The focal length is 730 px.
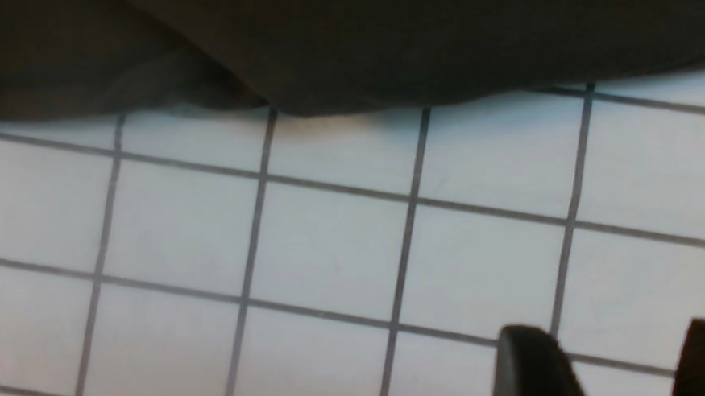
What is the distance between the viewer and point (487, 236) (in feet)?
0.760

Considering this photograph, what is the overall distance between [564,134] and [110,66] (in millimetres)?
146

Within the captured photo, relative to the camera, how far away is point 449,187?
9.15 inches

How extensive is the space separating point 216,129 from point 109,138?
0.036 metres

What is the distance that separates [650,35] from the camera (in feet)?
0.711

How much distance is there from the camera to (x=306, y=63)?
220 mm

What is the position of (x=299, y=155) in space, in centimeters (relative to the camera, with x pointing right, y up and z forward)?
(-1.7, 1.4, 23.6)

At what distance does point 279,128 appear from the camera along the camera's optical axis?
0.237 metres

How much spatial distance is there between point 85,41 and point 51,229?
63 mm

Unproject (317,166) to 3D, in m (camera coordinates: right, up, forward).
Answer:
(-0.011, 0.010, 0.236)

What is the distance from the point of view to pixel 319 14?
0.729ft

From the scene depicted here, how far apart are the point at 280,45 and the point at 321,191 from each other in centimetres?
4.8

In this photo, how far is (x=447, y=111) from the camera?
0.233m

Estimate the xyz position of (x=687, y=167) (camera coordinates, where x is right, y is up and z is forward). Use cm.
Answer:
(10.3, 0.9, 22.7)

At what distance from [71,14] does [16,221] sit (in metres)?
0.071

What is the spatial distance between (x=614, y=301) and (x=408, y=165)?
76 mm

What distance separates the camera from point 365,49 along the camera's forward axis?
0.219 meters

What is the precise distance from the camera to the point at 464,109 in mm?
232
